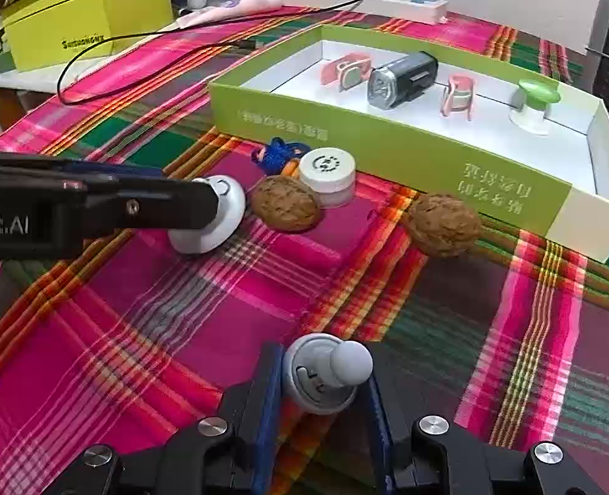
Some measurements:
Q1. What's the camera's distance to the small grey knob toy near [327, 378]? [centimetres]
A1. 10 cm

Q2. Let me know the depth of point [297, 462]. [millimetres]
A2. 107 mm

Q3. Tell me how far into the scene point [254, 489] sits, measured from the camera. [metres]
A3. 0.06 m

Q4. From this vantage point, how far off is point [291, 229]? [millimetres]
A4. 164 mm

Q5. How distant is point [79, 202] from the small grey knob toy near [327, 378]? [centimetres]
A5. 8 cm

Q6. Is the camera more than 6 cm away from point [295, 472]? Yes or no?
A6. yes

